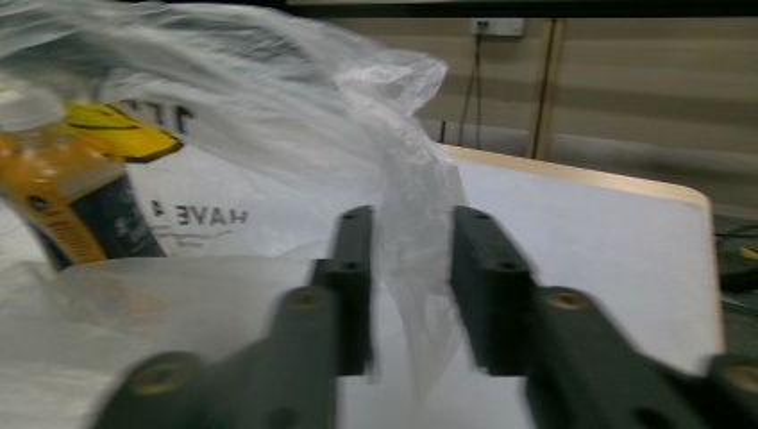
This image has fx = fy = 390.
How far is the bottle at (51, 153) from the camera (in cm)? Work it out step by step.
Physical span ≈ 10.1 cm
Endpoints: (27, 94), (97, 260)
Apparent span = √((97 - 27)² + (260 - 94)²) = 180 px
Depth = focal length × physical span / apparent span = 390 × 10.1 / 180 = 21.9 cm
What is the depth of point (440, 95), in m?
1.566
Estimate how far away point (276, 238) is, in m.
0.298
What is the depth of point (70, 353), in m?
0.248
